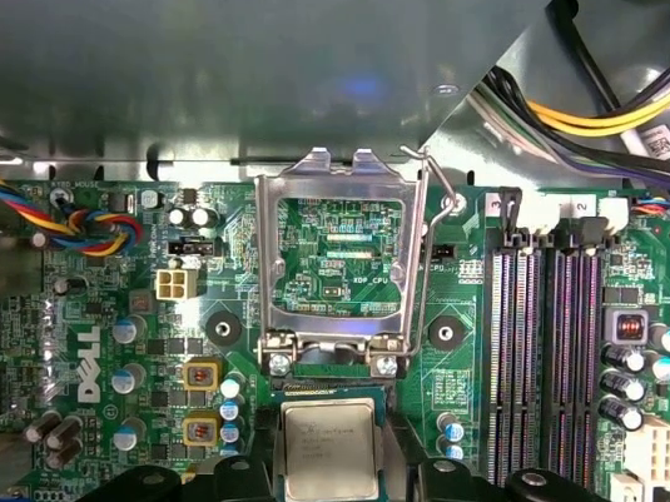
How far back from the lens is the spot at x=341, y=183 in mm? about 144 mm
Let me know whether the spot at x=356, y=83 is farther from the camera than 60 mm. yes
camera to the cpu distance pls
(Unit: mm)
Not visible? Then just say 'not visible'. about 159 mm
